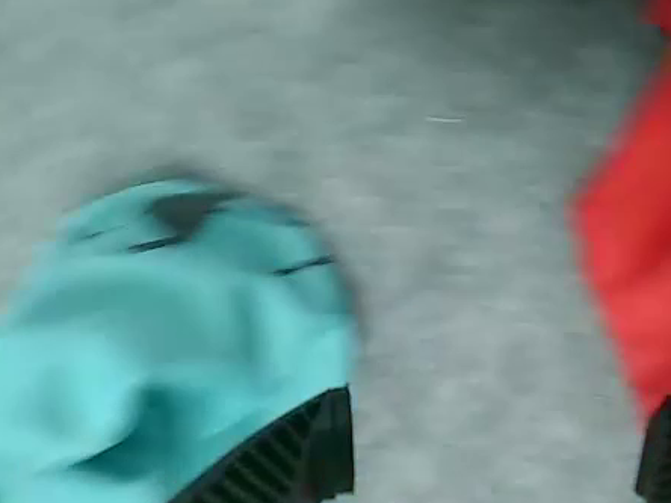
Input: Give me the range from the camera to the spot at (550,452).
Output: 9.3 in
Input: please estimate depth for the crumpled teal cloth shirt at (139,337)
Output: 7.9 in
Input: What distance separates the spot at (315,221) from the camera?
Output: 9.6 in
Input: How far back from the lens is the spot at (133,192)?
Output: 9.5 in
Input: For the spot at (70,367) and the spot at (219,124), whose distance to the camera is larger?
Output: the spot at (219,124)
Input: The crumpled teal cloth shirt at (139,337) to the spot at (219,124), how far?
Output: 3.4 in
